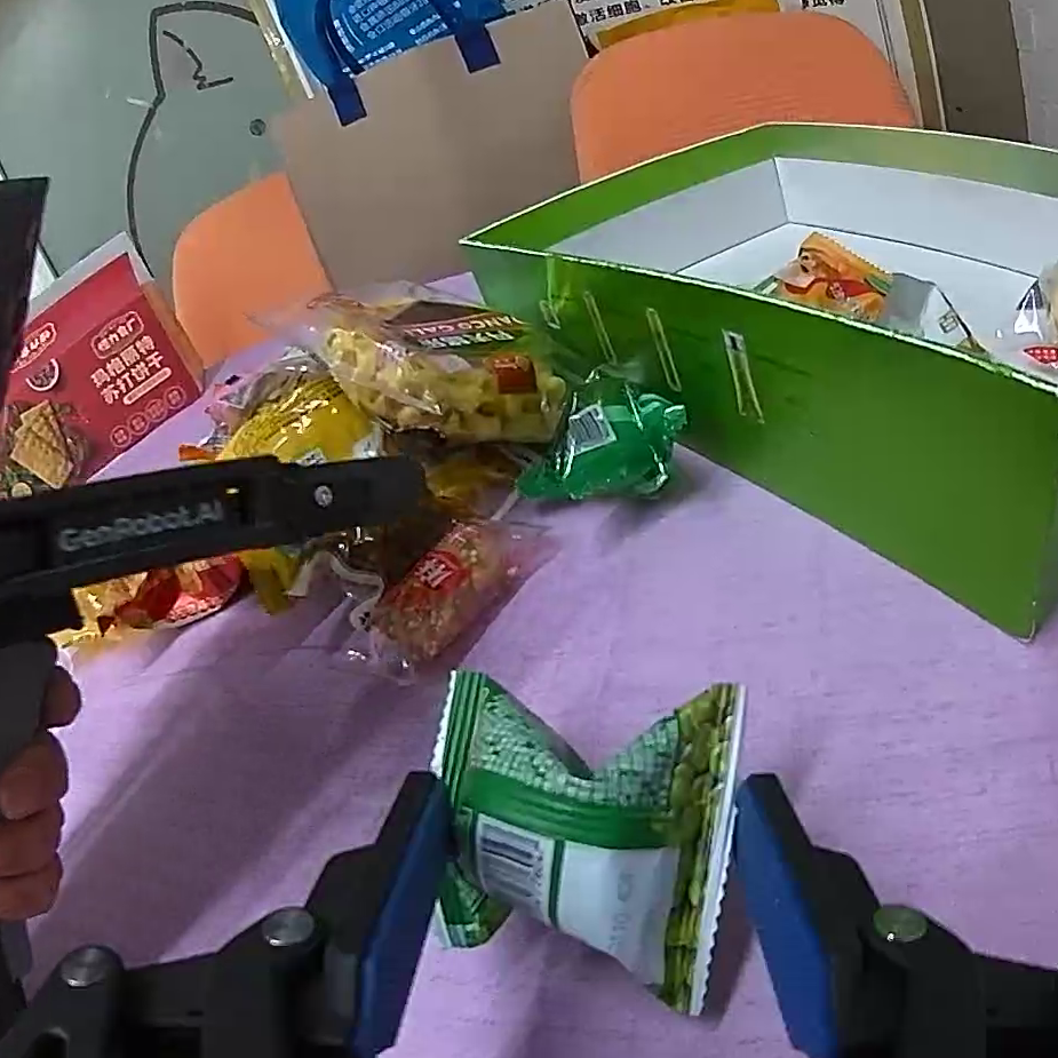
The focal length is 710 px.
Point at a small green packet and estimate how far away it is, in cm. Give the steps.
Location: (614, 447)
Opposite edges: (560, 428), (664, 483)
Size in the image = √((664 − 560)² + (483 − 428)²) = 118 px
Real size ≈ 3.5 cm
Depth = focal length × real size / size in the image = 710 × 3.5 / 118 = 21.1 cm
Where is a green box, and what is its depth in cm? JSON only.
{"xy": [989, 478], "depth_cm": 12.5}
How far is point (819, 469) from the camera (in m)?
0.177
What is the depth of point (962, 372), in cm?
11.4
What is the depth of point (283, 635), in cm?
23.4
